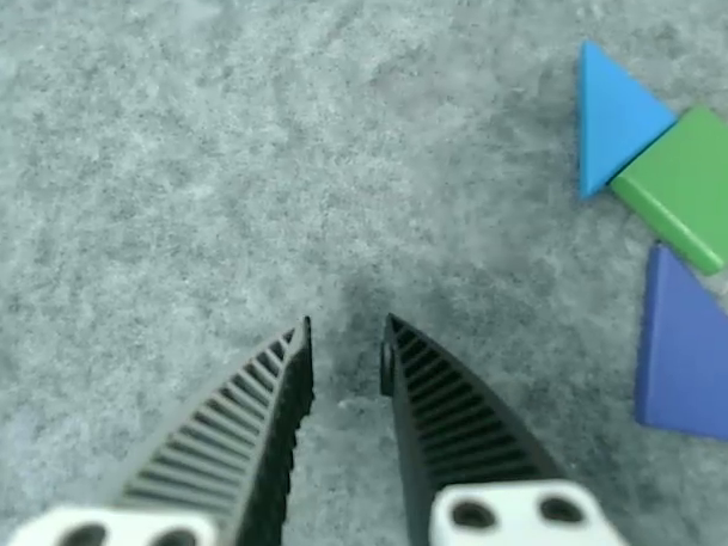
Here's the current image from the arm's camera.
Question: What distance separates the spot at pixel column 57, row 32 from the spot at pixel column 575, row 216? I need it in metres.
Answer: 0.18 m.

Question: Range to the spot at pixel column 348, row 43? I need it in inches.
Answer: 7 in.

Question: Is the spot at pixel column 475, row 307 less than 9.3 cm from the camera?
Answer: No.

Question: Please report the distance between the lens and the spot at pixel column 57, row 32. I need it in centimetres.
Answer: 18 cm.

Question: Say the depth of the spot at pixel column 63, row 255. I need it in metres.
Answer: 0.16 m.

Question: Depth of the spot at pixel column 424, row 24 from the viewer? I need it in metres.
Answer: 0.17 m.

